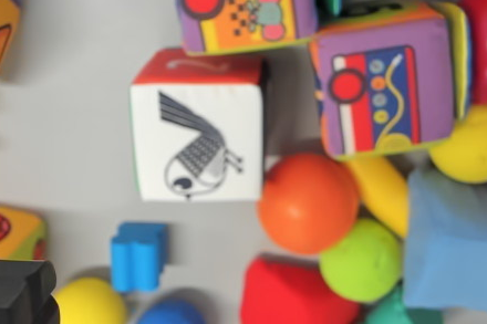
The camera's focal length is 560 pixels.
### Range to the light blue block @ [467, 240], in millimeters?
352 millimeters

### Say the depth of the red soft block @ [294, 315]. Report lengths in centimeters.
41.8 centimeters

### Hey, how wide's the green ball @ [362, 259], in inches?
2.3 inches

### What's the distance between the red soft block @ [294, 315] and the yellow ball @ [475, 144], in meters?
0.182 meters

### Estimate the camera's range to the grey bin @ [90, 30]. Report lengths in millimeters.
397 millimeters

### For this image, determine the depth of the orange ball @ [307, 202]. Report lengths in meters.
0.372 meters

